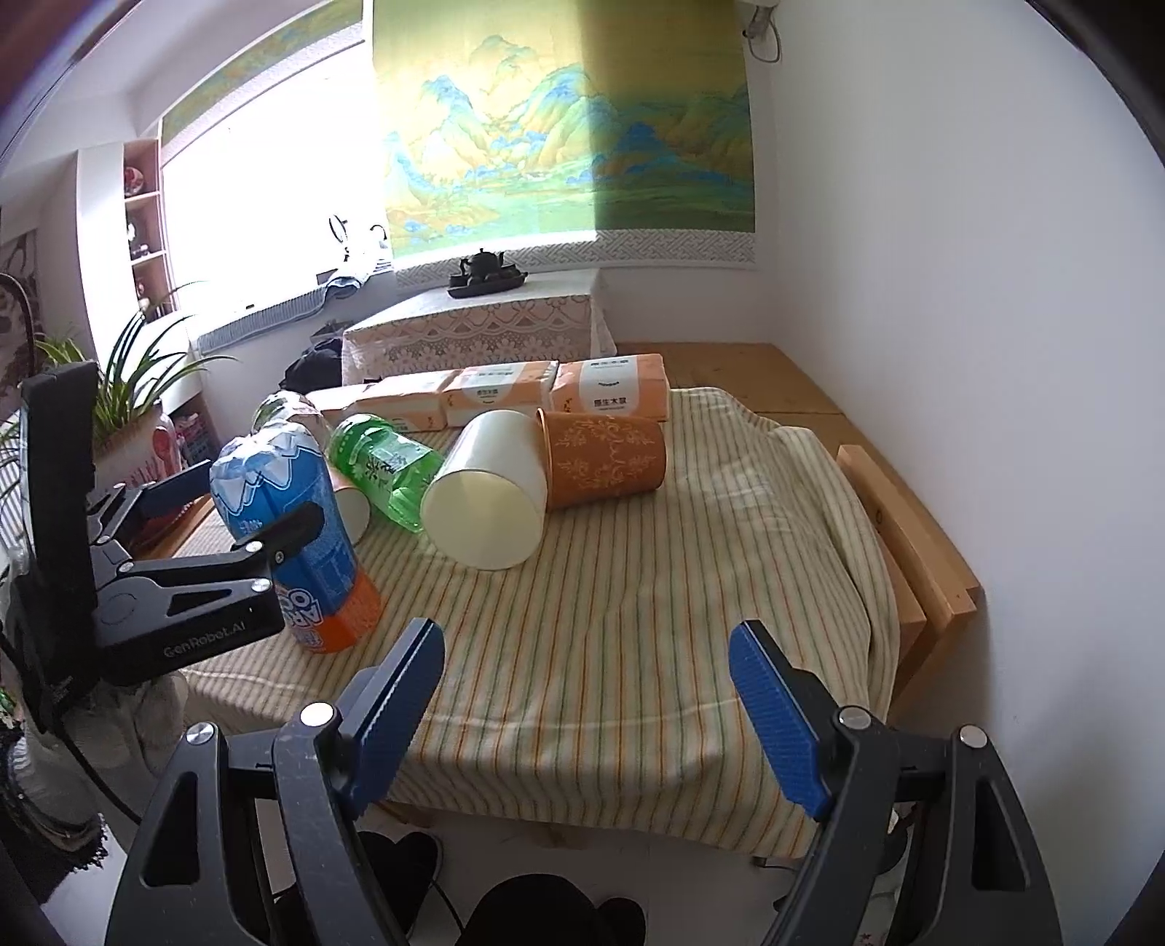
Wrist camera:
Question: From the camera's view, can you rule out the brown patterned cup at column 596, row 458 being to the right of the green bottle at column 390, row 468?
Answer: no

Question: Is the green bottle at column 390, row 468's pixel column index in the image higher than the brown patterned cup at column 596, row 458's?
Answer: no

